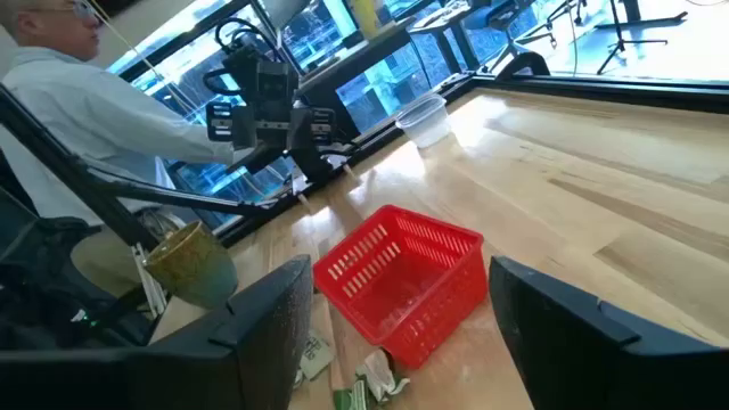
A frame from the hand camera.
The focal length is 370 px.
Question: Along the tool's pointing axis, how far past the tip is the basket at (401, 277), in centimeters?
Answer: Approx. 23.0 centimeters.

